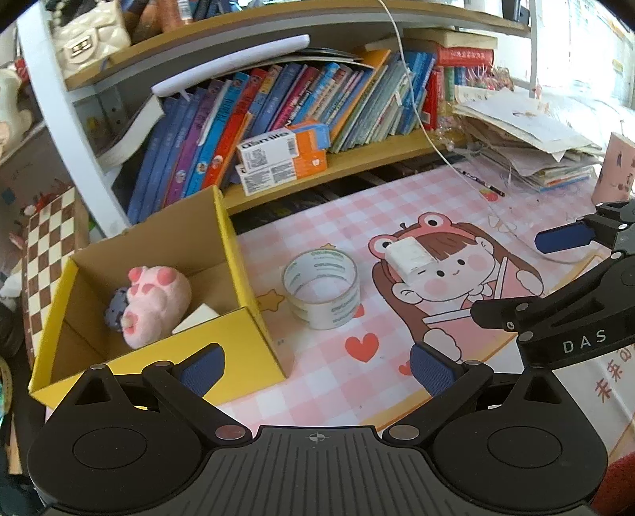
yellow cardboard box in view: Yes
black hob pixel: Not in frame
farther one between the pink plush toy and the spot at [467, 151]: The spot at [467, 151]
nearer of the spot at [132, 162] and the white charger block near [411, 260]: The white charger block near [411, 260]
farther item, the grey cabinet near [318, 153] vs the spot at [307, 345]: Grey cabinet not found
